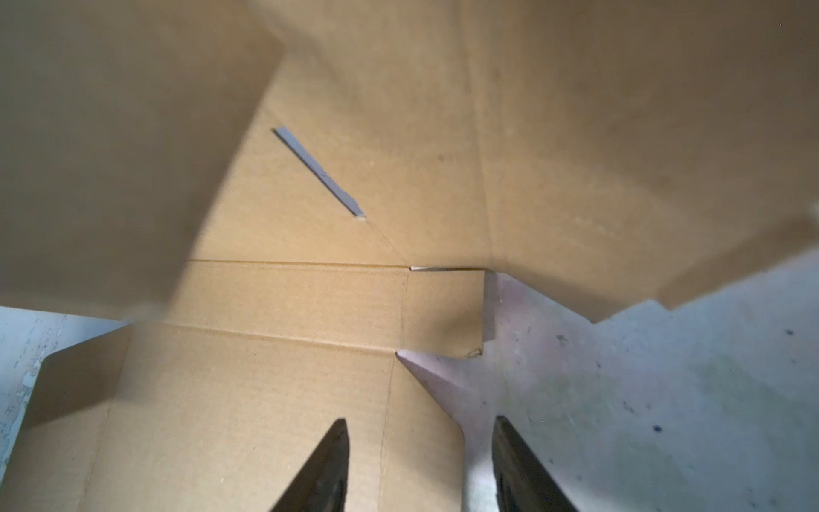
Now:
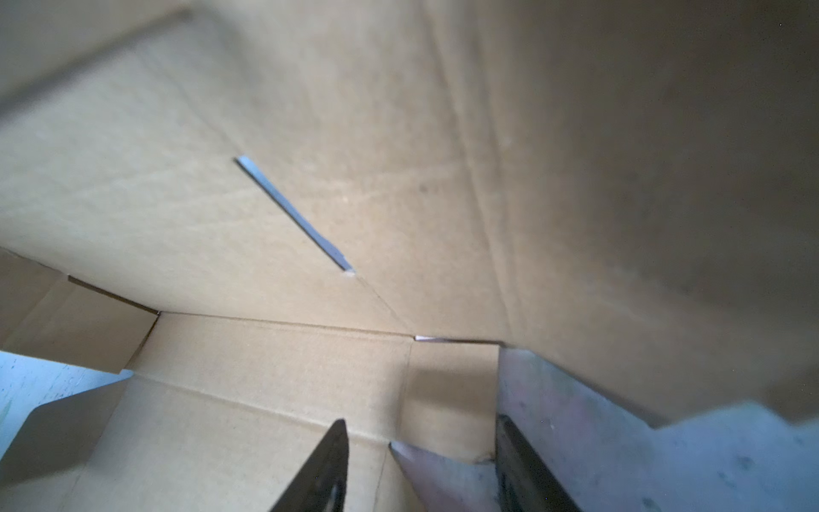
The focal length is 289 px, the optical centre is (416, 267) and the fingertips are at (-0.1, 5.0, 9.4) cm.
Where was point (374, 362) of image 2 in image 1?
[376, 291]
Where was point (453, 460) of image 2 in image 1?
[450, 357]
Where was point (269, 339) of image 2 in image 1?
[272, 278]
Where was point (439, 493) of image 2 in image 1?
[440, 379]
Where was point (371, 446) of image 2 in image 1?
[381, 355]
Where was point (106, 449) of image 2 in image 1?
[130, 384]
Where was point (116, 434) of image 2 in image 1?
[136, 371]
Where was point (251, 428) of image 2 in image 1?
[271, 353]
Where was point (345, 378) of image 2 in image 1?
[351, 306]
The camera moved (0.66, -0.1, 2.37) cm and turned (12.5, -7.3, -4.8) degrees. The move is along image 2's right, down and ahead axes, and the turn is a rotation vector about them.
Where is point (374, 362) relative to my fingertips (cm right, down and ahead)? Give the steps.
Match in image 1: (376, 291)
Lens distortion: small, but non-square pixels can throw off triangulation
Depth ≈ 12.5 cm
Right of the camera ≈ -1.8 cm
Down from the camera ≈ 3.8 cm
Offset = (right, down, depth) − fingertips = (-1.8, 3.8, 12.5) − (-0.1, 5.0, 9.4) = (-1.7, -1.2, 3.1) cm
Between the fingers? no
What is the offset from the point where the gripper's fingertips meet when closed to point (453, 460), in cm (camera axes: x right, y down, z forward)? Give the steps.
Match in image 1: (450, 357)
Lens distortion: small, but non-square pixels can throw off triangulation
Depth ≈ 10.0 cm
Right of the camera ≈ 1.3 cm
Down from the camera ≈ 6.2 cm
Offset = (right, down, depth) − fingertips = (1.3, 6.2, 10.0) − (-0.1, 5.0, 9.4) = (1.4, 1.2, 0.6) cm
Between the fingers? maybe
